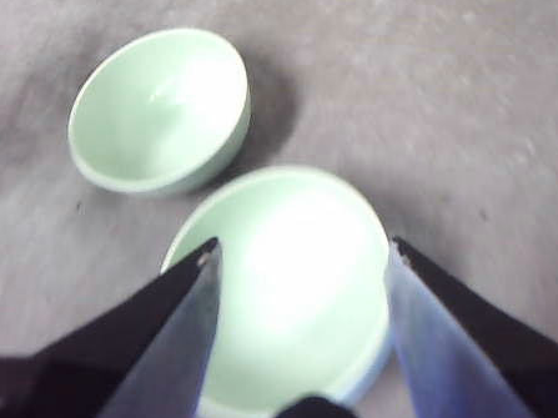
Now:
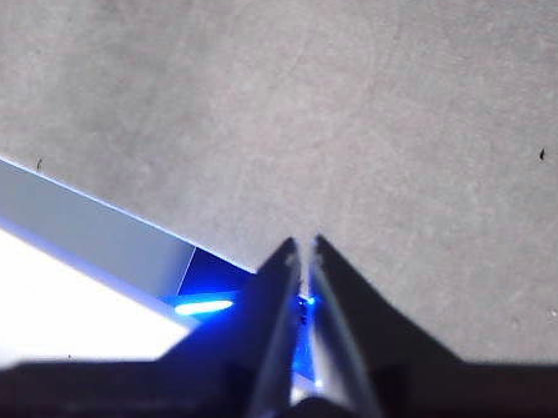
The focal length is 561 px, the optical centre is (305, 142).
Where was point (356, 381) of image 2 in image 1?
on the gripper
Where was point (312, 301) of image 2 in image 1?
on the gripper
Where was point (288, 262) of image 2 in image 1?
on the gripper
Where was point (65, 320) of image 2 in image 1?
out of view
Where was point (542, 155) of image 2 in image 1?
out of view
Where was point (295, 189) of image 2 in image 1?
out of view
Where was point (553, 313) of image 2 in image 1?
out of view
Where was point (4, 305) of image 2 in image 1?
out of view
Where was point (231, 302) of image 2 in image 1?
on the gripper
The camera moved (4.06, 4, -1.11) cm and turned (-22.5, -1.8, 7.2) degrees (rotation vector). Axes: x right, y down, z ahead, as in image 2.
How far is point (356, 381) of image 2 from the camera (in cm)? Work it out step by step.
Same point in image 1: it moves with the camera, so can't triangulate
Depth: about 8.0 cm
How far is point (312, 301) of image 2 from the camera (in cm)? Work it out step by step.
Same point in image 1: it moves with the camera, so can't triangulate
Depth: about 11.6 cm
